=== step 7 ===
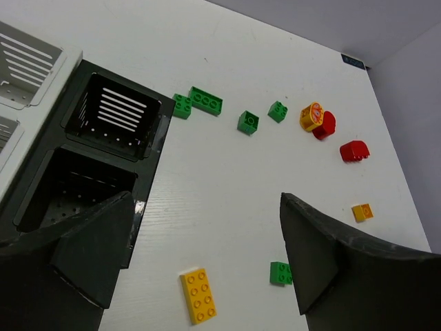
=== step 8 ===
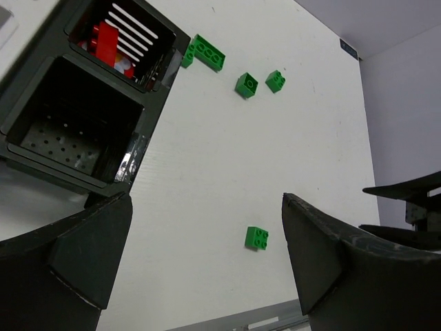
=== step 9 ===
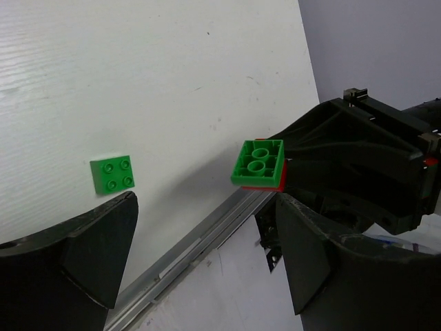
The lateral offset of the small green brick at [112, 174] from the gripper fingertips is 3.6 in to the left.
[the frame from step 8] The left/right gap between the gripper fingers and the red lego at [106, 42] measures 4.2 in to the left.
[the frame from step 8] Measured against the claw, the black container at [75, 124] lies left.
